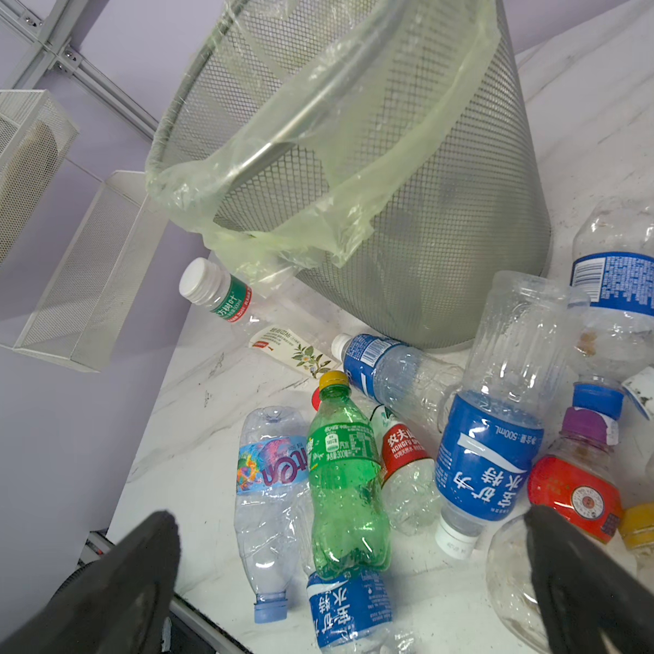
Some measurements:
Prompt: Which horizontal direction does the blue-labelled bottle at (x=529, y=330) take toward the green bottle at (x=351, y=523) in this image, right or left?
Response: Left.

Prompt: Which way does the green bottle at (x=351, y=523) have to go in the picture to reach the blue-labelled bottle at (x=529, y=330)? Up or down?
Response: Up.

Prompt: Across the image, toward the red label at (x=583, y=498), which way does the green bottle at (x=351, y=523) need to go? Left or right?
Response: Right.

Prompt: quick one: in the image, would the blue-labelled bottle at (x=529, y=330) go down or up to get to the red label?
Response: Down.

